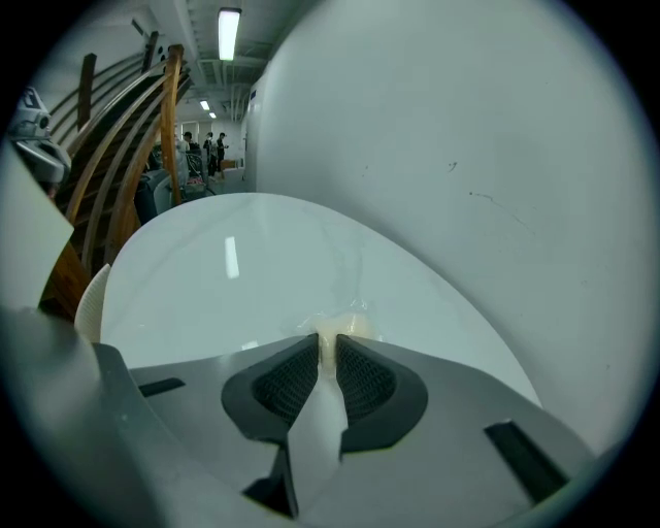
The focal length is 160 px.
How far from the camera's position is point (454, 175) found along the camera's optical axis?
23.9cm

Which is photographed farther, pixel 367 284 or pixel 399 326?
pixel 367 284

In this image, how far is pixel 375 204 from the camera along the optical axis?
0.432m

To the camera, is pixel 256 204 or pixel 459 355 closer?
pixel 459 355

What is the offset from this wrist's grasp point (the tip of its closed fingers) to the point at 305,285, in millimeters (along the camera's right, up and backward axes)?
(-28, 17, -121)

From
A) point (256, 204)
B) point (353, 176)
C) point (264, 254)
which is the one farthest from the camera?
point (353, 176)

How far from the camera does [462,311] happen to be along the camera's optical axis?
0.757 feet

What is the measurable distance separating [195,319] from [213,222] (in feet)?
0.853

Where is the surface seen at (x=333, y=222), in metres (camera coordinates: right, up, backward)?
(0.012, 0.105, -0.410)

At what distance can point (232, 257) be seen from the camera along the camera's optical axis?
242mm

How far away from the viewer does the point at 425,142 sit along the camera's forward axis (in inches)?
10.49

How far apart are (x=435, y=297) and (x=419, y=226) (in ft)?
0.558

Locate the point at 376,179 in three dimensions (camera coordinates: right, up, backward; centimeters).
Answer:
(13.8, 23.4, -40.8)

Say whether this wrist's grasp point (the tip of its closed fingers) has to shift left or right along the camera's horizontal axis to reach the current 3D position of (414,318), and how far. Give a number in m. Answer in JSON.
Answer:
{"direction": "right", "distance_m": 0.135}

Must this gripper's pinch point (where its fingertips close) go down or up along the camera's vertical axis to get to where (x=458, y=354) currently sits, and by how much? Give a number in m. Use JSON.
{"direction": "down", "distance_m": 0.082}

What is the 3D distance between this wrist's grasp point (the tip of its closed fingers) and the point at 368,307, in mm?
126

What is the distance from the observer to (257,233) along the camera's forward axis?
30.9cm

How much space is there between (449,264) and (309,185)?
710 millimetres

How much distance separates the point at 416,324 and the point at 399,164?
1.204 feet

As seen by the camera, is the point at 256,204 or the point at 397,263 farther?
the point at 256,204

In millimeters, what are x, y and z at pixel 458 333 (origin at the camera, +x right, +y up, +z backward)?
(207, -116, -193)

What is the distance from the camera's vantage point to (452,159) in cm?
23.1

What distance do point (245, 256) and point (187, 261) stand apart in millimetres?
106

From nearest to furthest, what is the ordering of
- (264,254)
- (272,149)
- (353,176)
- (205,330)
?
(205,330) → (264,254) → (353,176) → (272,149)

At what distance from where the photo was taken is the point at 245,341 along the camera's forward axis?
148mm

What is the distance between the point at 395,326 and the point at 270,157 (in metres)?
1.706

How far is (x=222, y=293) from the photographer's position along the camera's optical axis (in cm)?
18.6
